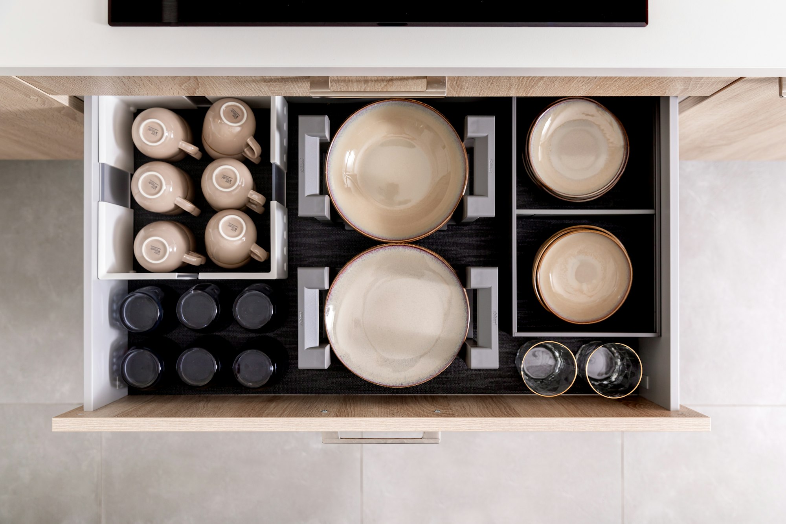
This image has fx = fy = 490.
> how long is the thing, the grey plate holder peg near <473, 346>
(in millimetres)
close to 325 mm
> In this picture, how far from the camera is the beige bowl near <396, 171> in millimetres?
I'd estimate 820 mm.
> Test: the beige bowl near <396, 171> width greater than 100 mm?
yes
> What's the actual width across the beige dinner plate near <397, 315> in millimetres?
That'd be about 239 mm.
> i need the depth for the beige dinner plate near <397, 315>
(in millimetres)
Somewhere near 813 mm.
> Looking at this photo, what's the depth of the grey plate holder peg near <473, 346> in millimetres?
The depth is 807 mm.
